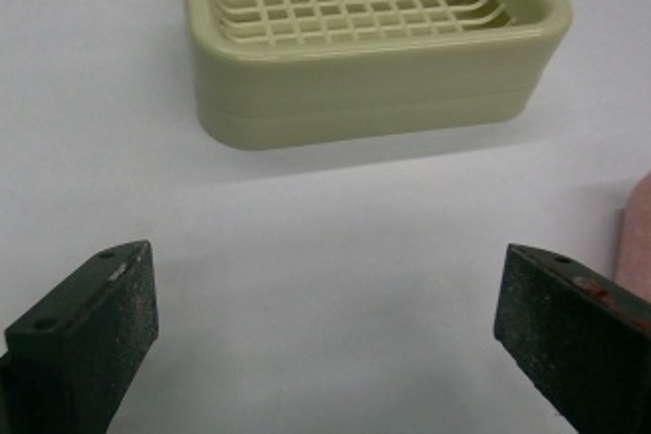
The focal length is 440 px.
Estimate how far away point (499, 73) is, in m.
0.136
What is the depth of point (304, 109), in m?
0.134
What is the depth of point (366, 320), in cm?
11.6
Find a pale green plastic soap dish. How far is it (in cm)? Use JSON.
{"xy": [320, 71], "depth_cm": 12.5}
